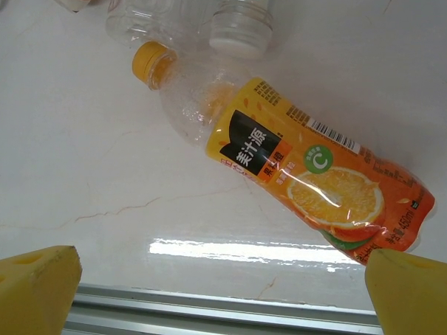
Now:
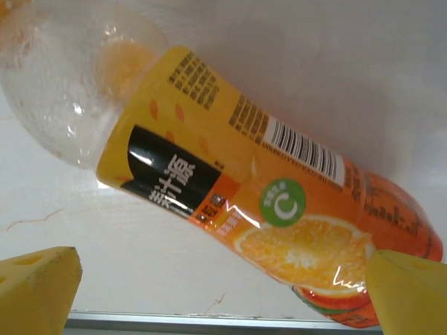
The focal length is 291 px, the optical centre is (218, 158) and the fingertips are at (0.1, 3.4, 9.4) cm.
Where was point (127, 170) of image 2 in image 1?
[227, 137]
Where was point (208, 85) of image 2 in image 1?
[275, 95]
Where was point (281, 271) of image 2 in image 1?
[318, 210]
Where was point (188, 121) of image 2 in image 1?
[263, 110]
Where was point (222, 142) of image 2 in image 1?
[282, 122]
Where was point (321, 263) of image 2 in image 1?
[344, 200]
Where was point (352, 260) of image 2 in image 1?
[365, 199]
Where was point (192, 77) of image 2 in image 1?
[266, 90]
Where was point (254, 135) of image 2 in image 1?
[301, 121]
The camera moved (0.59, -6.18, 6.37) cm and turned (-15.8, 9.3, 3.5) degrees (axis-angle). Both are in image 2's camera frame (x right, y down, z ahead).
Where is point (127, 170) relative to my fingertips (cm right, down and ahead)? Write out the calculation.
Same point in image 1: (227, 137)
Lens distortion: small
Without the rotation = (227, 137) rotated by (15.8, -9.3, -3.5) degrees = (174, 53)
Shift in y = 53 - 170 = -117 px
Pixels from centre = 53 - 158 = -105 px
Depth = (focal length * move down - pixels from centre * move ahead) / shift = (291 * (-6.18) - (-105) * 6.37) / (-117) = (-1798.38 - (-668.85)) / (-117) = -1129.53 / (-117) = 9.7 cm
Right of the camera = (x - centre x) * depth / focal length = (127 - 218) * 9.7 / 291 = -3.0 cm
Down from the camera = (y - centre y) * depth / focal length = (170 - 158) * 9.7 / 291 = 0.4 cm
From the fingertips = (right, down, depth) - fingertips = (-3.0, 0.4, 9.7) - (0.1, 3.4, 9.4) = (-3.1, -3.0, 0.3) cm
If I closed now, would that point be between the fingertips? no
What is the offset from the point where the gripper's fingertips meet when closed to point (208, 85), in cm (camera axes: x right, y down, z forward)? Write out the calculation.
Same point in image 1: (275, 95)
Lens distortion: small
Without the rotation = (275, 95) rotated by (15.8, -9.3, -3.5) degrees = (223, 3)
Shift in y = 3 - 85 = -82 px
Pixels from centre = 3 - 158 = -155 px
Depth = (focal length * move down - pixels from centre * move ahead) / shift = (291 * (-6.18) - (-155) * 6.37) / (-82) = (-1798.38 - (-987.35)) / (-82) = -811.03 / (-82) = 9.9 cm
Right of the camera = (x - centre x) * depth / focal length = (208 - 218) * 9.9 / 291 = -0.3 cm
Down from the camera = (y - centre y) * depth / focal length = (85 - 158) * 9.9 / 291 = -2.5 cm
From the fingertips = (right, down, depth) - fingertips = (-0.3, -2.5, 9.9) - (0.1, 3.4, 9.4) = (-0.4, -5.9, 0.5) cm
If I closed now, would that point be between the fingertips? no
